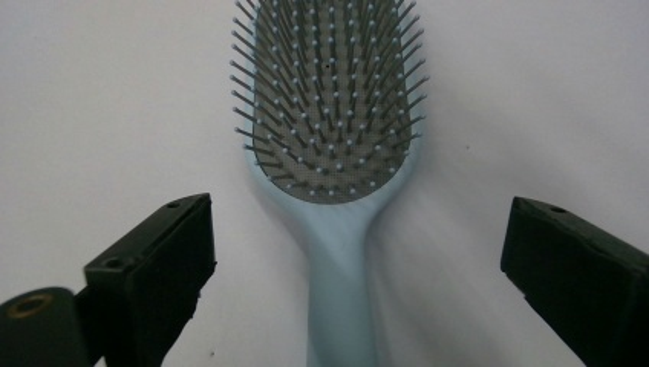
- Does the spot at column 184, row 84 or the spot at column 554, row 347 sit farther from the camera?
- The spot at column 184, row 84
- Do you think the handle near column 342, row 306 or the spot at column 169, row 222 is closer to the camera?
- The spot at column 169, row 222
- Please tell me the depth of the spot at column 542, row 48 as seen from the camera. Use millimeters.
- About 152 millimeters
- What's the camera depth reading for the spot at column 325, row 123, in millimeters?
- About 125 millimeters
- So how far away from us is the spot at column 224, row 256 in this picture, in millimeters?
- About 144 millimeters
